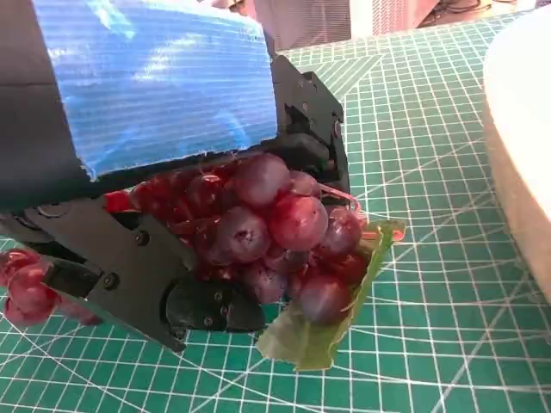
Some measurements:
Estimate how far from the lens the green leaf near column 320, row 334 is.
Approximately 0.121 m.
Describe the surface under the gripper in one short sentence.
It is a green mat marked with a grid of white lines.
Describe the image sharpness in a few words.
Slightly soft and grainy
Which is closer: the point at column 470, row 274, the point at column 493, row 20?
The point at column 470, row 274 is nearer the lens.
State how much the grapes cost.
The photo can't show what the grapes cost, so I can't tell.
